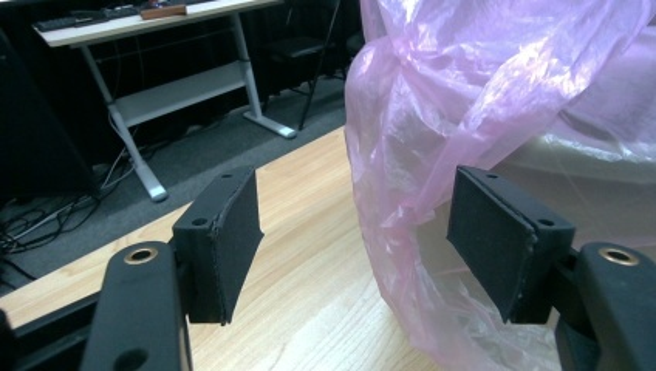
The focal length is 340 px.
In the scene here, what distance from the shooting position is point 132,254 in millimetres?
72

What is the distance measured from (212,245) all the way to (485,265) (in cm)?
6.6

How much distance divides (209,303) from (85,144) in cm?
199.4

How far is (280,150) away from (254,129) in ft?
1.171

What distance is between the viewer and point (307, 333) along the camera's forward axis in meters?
0.274

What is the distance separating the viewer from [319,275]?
0.321 meters

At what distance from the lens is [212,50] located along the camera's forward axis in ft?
6.240

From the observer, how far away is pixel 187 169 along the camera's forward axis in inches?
69.53

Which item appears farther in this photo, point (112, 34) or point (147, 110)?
point (147, 110)

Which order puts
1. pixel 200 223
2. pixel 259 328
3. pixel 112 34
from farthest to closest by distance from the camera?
pixel 112 34
pixel 259 328
pixel 200 223

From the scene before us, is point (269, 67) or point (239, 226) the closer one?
point (239, 226)

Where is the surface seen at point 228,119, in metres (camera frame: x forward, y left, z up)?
(2.233, 0.661, 0.440)

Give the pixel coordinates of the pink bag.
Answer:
[464, 116]

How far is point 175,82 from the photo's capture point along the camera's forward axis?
1793 millimetres

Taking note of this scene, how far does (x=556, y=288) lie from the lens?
0.220 ft

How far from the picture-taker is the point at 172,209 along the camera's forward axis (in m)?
1.493

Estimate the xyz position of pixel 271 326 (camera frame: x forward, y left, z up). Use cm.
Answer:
(28.1, 4.7, -11.9)

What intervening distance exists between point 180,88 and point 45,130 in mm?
688
